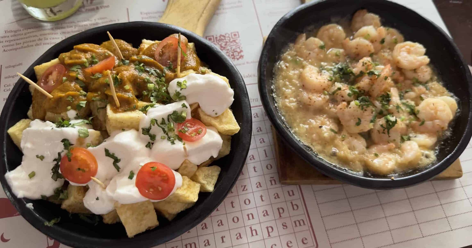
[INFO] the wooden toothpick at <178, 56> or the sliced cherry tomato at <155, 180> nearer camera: sliced cherry tomato
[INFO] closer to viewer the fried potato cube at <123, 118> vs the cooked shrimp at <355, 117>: fried potato cube
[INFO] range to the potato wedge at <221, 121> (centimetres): 24.5
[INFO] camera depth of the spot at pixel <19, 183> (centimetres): 22.5
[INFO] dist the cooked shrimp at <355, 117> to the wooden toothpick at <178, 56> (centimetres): 13.8
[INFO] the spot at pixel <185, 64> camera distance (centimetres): 25.9
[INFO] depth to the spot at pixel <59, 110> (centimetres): 23.6
